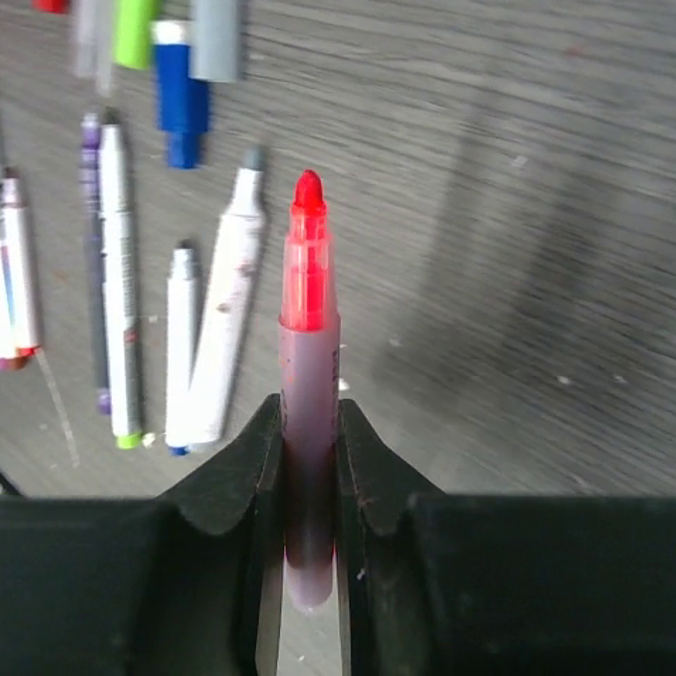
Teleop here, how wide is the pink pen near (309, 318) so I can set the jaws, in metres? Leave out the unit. 0.011
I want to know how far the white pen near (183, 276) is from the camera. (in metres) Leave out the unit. 0.188
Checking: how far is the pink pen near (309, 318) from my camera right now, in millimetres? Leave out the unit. 99
